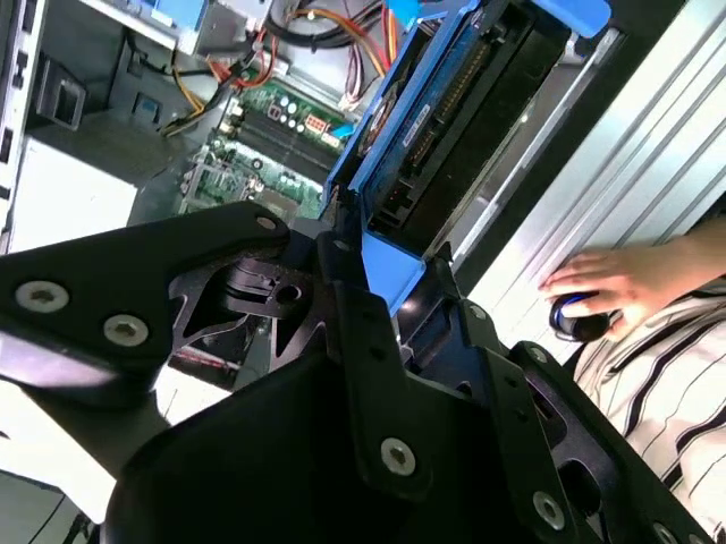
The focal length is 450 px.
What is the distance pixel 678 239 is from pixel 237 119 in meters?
0.496

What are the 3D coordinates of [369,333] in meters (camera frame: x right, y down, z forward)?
(0.002, 0.012, 0.086)

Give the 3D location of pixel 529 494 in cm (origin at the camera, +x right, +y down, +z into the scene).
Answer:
(2.7, 3.6, 7.1)

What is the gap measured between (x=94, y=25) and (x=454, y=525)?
17.60 inches

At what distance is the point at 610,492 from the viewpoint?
9.0 centimetres

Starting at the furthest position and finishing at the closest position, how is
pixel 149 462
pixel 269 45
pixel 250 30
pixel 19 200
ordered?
pixel 269 45
pixel 250 30
pixel 19 200
pixel 149 462

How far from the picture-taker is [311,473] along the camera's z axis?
64 millimetres

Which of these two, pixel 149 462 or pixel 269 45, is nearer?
pixel 149 462

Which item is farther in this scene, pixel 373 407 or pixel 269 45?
pixel 269 45

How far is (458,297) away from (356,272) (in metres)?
0.040

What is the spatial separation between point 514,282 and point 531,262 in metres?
0.032

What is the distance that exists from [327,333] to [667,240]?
556 mm

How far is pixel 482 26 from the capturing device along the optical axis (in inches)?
4.93

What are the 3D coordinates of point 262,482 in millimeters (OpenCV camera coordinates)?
(-13, 29, 60)

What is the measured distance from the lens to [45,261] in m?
0.070

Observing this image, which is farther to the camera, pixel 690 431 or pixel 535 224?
pixel 690 431

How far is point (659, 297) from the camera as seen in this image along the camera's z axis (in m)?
0.477

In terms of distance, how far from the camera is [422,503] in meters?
0.065

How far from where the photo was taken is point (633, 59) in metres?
0.273

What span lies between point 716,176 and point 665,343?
0.257 meters

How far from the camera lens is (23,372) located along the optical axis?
6.2 centimetres

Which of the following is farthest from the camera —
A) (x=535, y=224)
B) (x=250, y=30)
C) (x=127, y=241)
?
(x=535, y=224)

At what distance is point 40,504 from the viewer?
1.381m
